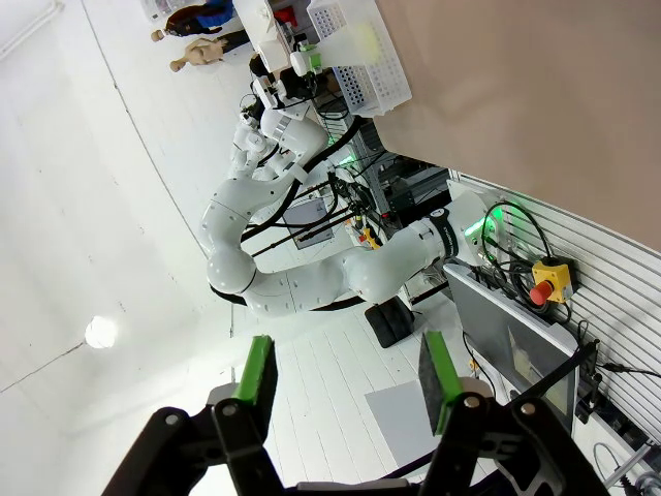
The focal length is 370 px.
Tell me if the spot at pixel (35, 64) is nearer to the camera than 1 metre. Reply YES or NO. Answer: NO
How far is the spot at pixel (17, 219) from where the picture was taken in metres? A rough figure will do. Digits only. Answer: 3.5
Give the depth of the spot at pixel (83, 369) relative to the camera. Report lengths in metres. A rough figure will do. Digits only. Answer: 4.4
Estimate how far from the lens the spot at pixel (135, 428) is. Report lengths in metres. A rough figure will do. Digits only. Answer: 3.3
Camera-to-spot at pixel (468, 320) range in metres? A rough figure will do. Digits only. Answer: 1.2
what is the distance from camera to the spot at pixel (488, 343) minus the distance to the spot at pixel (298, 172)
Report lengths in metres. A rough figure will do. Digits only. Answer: 0.2
